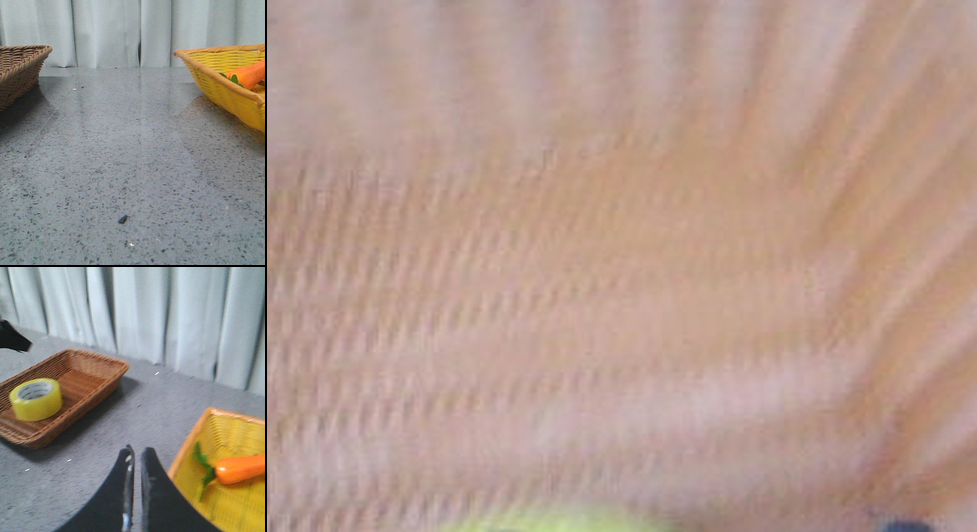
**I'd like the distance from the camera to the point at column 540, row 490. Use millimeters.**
315mm

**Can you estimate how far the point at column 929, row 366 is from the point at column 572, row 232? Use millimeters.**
106mm

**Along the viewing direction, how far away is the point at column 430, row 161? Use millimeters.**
347mm

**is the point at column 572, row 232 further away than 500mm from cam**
No

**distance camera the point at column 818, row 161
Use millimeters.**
353mm

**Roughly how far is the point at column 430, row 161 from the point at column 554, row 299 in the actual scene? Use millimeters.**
51mm

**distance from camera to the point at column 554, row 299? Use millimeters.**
339mm

